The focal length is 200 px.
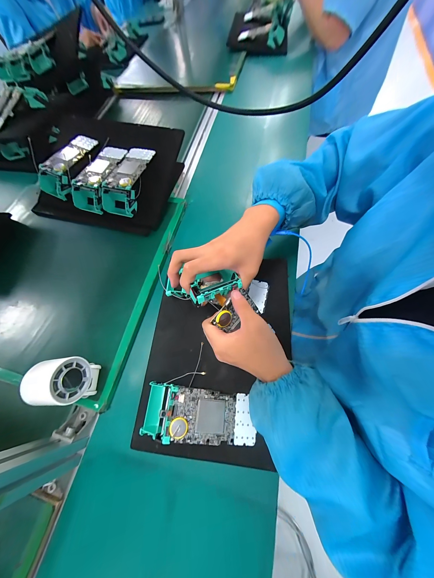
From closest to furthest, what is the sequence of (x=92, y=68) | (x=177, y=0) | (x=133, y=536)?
(x=133, y=536) < (x=92, y=68) < (x=177, y=0)

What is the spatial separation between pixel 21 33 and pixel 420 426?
1719mm

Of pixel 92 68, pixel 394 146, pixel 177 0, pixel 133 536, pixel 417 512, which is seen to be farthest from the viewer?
pixel 177 0

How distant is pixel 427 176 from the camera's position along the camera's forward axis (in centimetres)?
20.9

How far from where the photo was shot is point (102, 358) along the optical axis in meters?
0.354

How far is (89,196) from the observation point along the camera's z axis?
47.8 cm

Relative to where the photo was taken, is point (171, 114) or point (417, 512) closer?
point (417, 512)

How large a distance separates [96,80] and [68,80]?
9.6 cm

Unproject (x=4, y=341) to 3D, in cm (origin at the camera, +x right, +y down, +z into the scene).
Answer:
(-42.7, 10.6, 39.4)

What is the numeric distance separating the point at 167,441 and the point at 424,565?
25.1cm

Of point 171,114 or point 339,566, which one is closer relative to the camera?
point 339,566

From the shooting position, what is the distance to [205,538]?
10.69 inches

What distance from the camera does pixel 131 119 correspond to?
2.847 ft

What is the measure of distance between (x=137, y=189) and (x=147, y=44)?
135.2 centimetres

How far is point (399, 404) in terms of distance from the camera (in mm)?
188

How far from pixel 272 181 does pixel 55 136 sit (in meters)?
0.830

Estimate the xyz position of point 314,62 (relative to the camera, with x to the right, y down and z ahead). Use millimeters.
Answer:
(417, -972, 840)

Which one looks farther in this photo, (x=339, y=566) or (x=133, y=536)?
(x=133, y=536)

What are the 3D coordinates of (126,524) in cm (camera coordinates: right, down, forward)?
(-13.0, 33.8, 28.1)

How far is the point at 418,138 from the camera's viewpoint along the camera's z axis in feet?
0.727

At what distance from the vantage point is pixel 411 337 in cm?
17.6

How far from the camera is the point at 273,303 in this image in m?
0.389

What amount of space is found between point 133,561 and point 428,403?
0.415 metres
